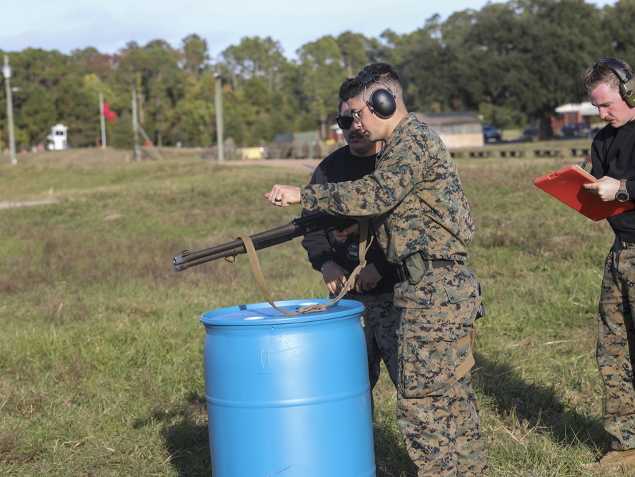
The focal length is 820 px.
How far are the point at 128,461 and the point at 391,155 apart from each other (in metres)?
2.48

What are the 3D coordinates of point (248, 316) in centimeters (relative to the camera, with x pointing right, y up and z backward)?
(-31, -34, -360)

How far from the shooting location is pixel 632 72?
12.4 ft

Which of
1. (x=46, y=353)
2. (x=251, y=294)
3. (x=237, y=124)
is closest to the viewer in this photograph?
(x=46, y=353)

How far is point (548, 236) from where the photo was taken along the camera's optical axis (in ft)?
32.6

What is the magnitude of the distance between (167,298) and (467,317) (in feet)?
18.6

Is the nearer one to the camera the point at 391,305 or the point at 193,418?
the point at 391,305

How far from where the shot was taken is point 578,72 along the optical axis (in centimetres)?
5534

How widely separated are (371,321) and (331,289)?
0.25 m

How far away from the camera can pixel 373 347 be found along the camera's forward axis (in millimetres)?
4069

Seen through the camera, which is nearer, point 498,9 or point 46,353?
point 46,353

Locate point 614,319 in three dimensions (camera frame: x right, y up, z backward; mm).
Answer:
(1454, -395, -4007)

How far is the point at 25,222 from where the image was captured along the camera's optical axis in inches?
691

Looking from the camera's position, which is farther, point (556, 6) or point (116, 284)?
point (556, 6)

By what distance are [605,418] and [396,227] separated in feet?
5.26

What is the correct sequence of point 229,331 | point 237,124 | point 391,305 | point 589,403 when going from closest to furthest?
point 229,331
point 391,305
point 589,403
point 237,124

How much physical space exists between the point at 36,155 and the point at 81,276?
51.9m

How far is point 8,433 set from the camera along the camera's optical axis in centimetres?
491

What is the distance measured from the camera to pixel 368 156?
4.10 metres

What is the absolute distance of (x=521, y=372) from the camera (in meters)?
5.61

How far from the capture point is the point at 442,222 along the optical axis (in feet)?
11.2

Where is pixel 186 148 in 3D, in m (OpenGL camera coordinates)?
(-11.55, 7.91, -71.57)

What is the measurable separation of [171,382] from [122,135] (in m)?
50.5
